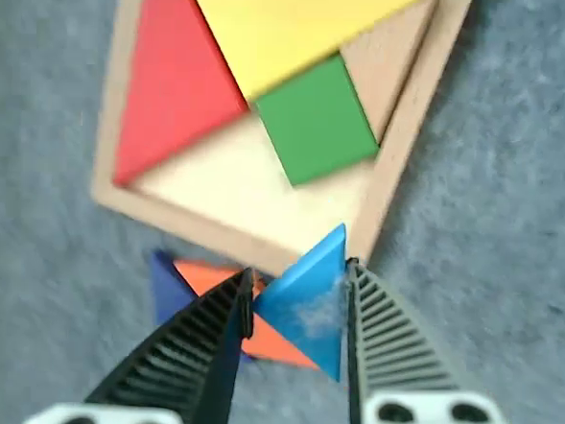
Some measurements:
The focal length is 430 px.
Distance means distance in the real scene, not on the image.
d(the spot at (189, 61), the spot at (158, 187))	2.2 inches
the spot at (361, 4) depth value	5.8 inches
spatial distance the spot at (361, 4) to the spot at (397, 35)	0.6 inches
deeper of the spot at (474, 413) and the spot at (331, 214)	the spot at (331, 214)
